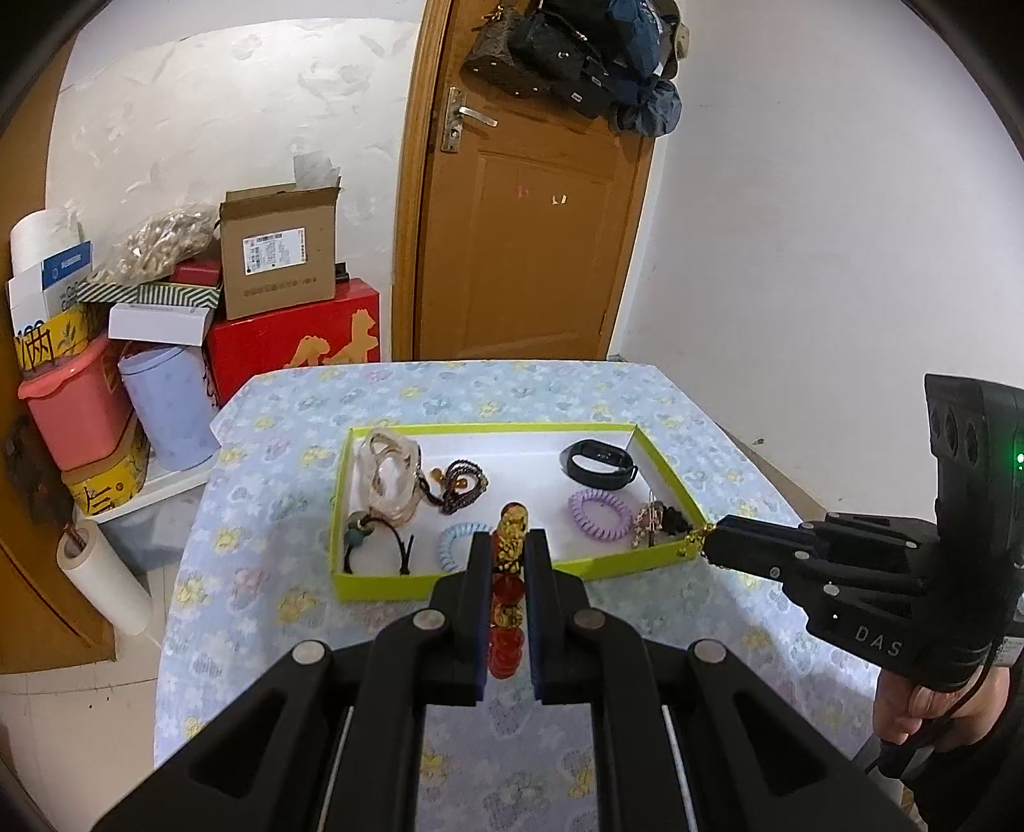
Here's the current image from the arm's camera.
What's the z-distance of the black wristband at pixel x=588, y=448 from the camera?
375 mm
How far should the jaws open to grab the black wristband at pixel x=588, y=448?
73 mm
